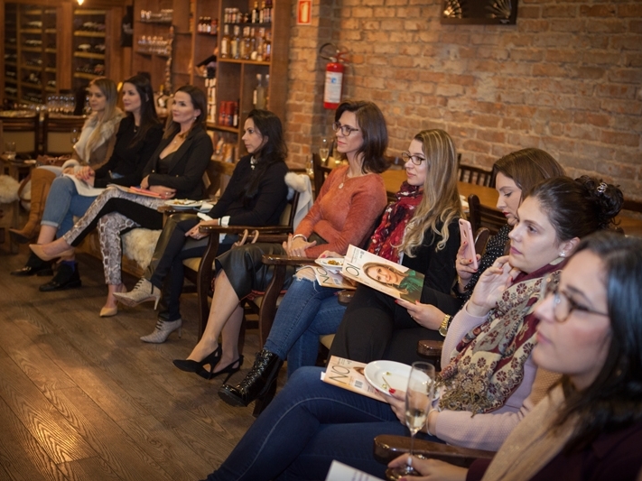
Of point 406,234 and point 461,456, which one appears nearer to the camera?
point 461,456

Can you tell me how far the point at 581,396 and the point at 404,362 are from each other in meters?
1.24

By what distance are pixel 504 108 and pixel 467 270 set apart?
255 centimetres

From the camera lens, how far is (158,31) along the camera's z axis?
846 cm

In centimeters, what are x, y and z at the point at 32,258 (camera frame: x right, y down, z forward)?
(-192, 12, 495)

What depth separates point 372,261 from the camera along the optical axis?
109 inches

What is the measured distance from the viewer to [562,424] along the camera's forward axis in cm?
135

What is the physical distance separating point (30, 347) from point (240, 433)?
138 centimetres

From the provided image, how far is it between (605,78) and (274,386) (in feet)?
8.81

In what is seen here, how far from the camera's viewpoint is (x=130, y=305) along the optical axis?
12.9 feet

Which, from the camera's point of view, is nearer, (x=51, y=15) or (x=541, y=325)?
(x=541, y=325)

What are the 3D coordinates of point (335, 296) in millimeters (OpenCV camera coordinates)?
(60, 234, 3090)

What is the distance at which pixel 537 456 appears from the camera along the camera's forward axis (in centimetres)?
140

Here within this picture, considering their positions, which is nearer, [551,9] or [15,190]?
[551,9]

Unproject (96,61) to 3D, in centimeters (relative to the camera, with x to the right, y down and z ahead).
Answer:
(-290, -231, 956)

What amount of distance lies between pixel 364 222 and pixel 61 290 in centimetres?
233

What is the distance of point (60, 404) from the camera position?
10.1 ft

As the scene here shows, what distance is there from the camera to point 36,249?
14.8ft

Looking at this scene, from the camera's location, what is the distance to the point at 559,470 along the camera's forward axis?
135cm

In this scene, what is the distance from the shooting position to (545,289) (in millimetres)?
1911

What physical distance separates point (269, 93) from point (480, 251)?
3751 mm

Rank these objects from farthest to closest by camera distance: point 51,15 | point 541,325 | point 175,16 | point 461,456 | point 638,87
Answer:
1. point 51,15
2. point 175,16
3. point 638,87
4. point 461,456
5. point 541,325

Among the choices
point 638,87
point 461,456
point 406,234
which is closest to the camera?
point 461,456
